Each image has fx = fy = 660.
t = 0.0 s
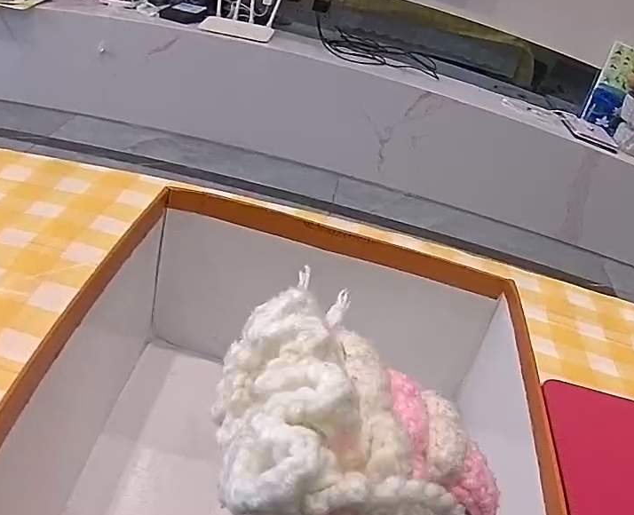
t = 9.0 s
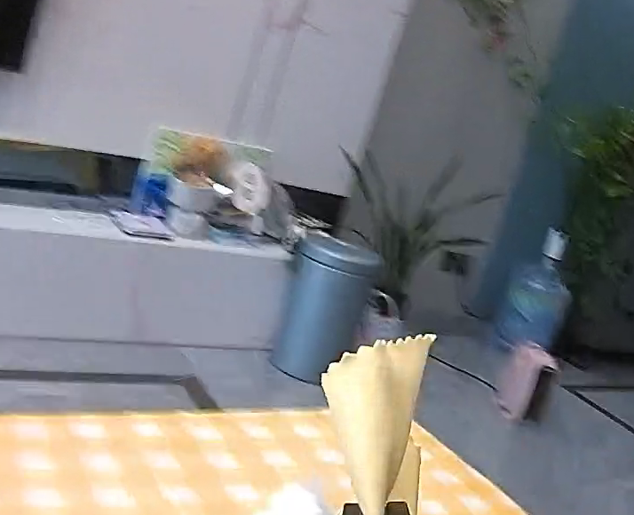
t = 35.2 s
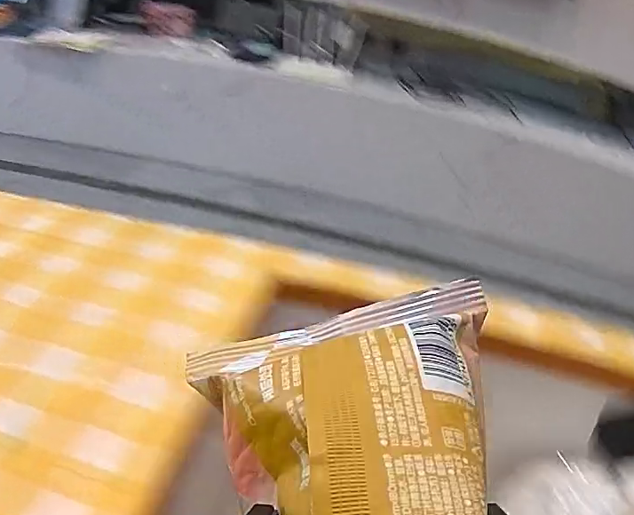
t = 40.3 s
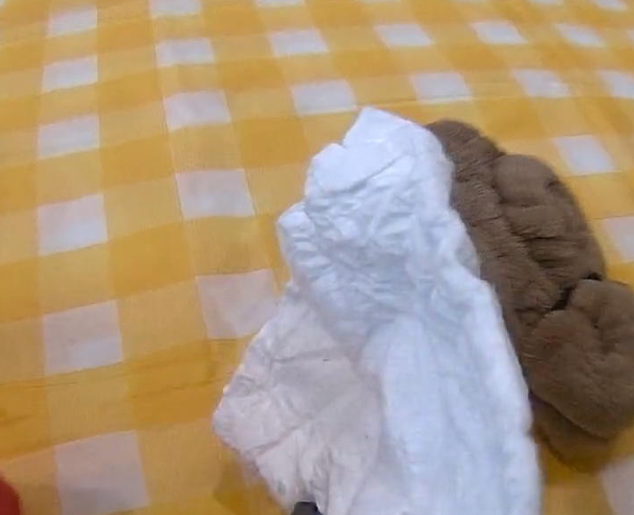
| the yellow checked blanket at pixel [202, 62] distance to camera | 33 cm. |
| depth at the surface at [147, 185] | 28 cm. |
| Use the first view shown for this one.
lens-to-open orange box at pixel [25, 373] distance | 22 cm. |
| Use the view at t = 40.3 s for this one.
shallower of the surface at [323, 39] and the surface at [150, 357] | The surface at [150, 357]. |
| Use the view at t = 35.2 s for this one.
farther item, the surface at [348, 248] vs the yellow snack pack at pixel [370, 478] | The surface at [348, 248]. |
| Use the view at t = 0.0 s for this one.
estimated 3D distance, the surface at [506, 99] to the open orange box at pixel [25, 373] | 174 cm. |
